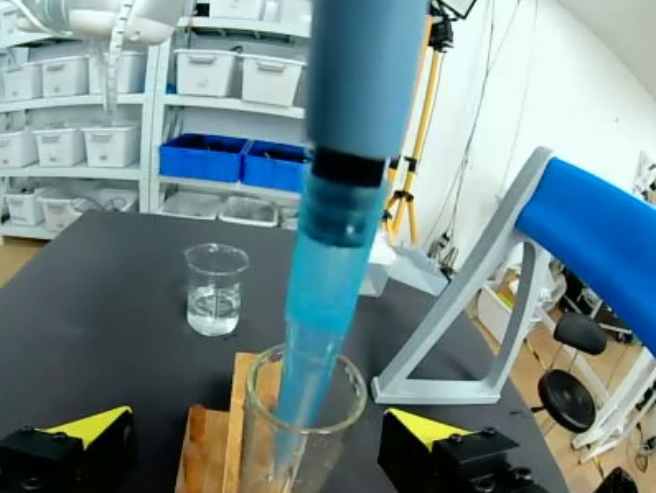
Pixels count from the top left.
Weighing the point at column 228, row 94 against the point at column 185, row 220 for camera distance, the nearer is the point at column 185, row 220.
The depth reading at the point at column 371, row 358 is 0.38 metres.
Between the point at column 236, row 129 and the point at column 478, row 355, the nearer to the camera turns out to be the point at column 478, row 355.
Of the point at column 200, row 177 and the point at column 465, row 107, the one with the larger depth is the point at column 465, row 107.
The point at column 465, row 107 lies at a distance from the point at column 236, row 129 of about 1.61 metres.
